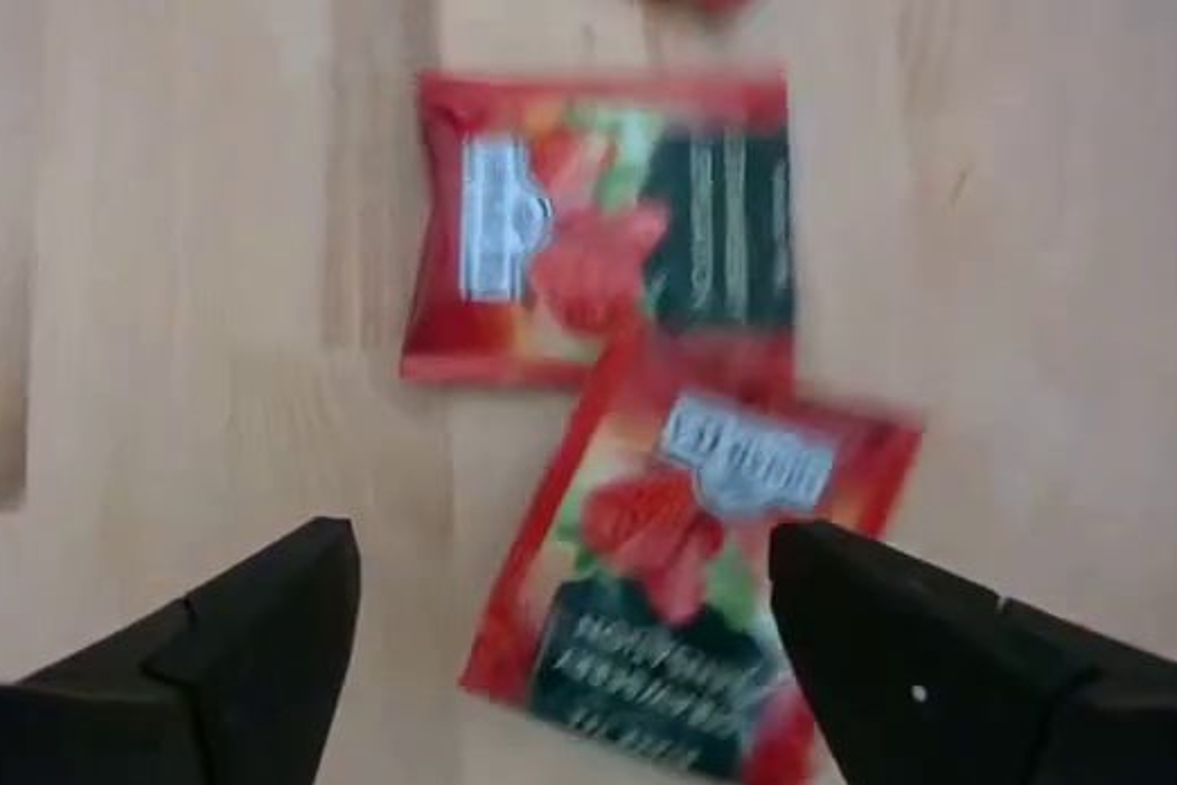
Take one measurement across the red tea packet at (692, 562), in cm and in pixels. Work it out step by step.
Real span ≈ 7.5 cm
Opposite edges: (629, 748), (758, 375)
Span in the image = √((758 - 629)² + (748 - 375)²) = 395 px
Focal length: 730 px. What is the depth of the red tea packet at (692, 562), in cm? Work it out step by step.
Depth = focal length · real span / span in the image = 730 · 7.5 / 395 = 13.9 cm
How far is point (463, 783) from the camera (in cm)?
14.2
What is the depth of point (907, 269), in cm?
14.2
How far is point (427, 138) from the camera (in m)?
0.16
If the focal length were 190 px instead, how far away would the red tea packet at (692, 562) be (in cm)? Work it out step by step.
Depth = focal length · real span / span in the image = 190 · 7.5 / 395 = 3.6 cm
